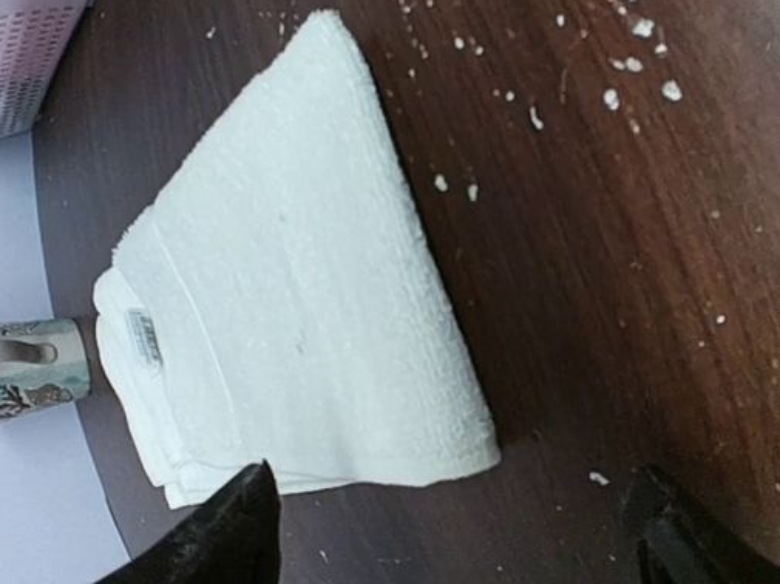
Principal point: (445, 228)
Locate the small label relative to the gripper fingertips. Express the answer as x, y, z in centimetres on the camera axes x right, y up, z forward.
[-15.1, 0.4, 13.1]

